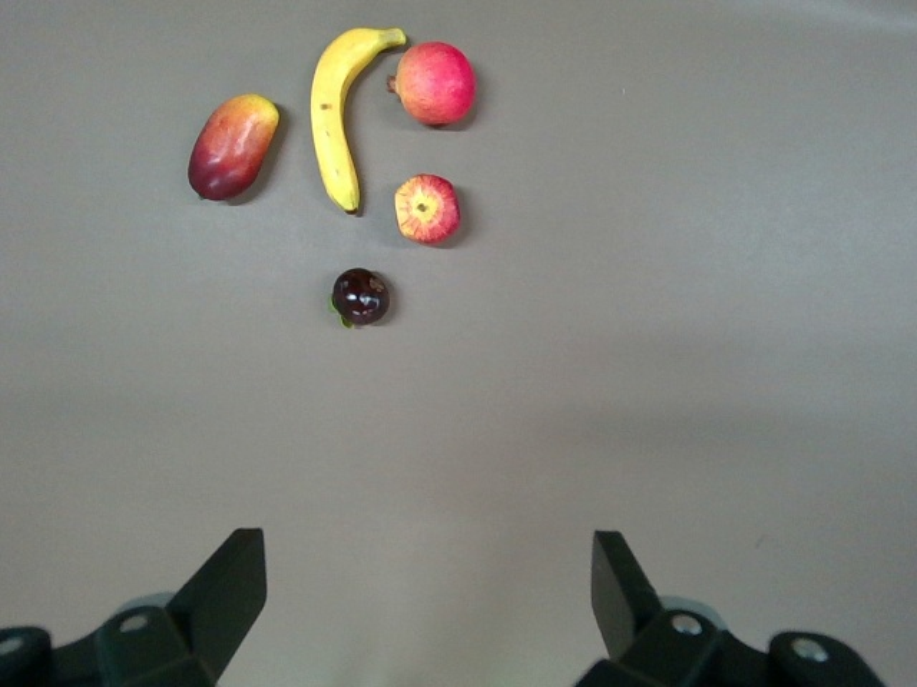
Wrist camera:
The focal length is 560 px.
Estimate the apple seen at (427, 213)'s position minus the fingertip point, component-wise along the camera axes x right, y down, z forward, in inches. -> (-1.0, -7.7, 15.0)
